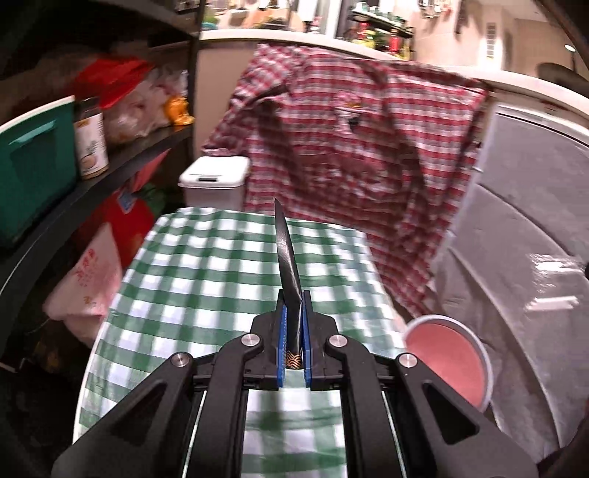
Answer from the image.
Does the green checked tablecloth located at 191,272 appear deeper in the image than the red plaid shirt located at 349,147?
No
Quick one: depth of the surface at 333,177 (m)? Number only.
0.729
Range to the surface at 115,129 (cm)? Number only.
36.6
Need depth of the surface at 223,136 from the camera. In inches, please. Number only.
27.9
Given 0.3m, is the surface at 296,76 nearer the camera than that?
No
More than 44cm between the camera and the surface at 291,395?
No
